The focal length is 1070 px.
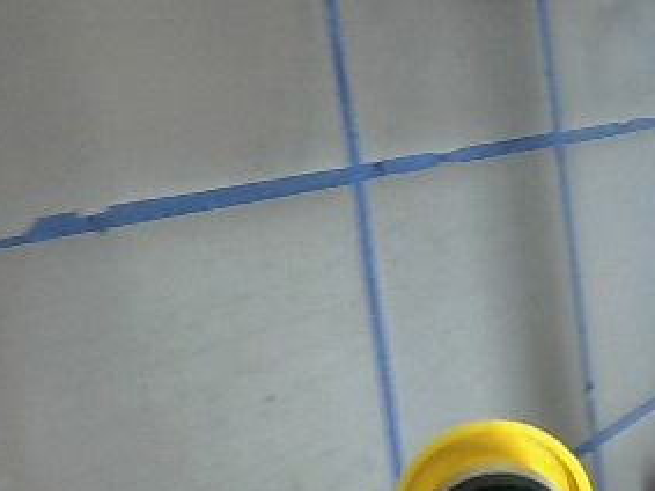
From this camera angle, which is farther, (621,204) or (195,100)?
(621,204)

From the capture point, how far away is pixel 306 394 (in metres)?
0.596

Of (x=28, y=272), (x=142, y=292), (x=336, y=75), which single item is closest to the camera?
(x=28, y=272)

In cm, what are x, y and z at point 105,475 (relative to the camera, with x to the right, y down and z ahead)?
(-10.0, 10.4, 49.7)

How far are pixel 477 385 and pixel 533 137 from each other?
19.6 cm

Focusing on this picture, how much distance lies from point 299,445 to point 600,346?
0.348 m

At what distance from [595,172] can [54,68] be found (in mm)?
494

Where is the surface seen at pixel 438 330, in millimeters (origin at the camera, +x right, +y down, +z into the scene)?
(72, 55, 688)

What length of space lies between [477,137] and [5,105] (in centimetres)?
35.4

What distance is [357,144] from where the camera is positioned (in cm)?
64.3

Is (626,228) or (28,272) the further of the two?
(626,228)

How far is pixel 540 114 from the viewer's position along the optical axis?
0.796m

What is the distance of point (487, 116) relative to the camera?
0.744 meters

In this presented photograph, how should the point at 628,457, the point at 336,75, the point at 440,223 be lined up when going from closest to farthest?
1. the point at 336,75
2. the point at 440,223
3. the point at 628,457

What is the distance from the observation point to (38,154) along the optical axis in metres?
0.485

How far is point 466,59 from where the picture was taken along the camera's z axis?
0.732m

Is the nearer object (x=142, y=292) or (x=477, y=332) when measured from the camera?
(x=142, y=292)

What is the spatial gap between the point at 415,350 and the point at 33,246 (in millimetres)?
269

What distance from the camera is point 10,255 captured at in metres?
0.472

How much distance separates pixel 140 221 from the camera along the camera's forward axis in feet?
1.711

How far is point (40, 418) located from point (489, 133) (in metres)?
0.389

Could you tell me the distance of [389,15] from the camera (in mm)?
674

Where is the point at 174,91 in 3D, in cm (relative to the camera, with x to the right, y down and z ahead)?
(-7.5, -7.6, 54.3)
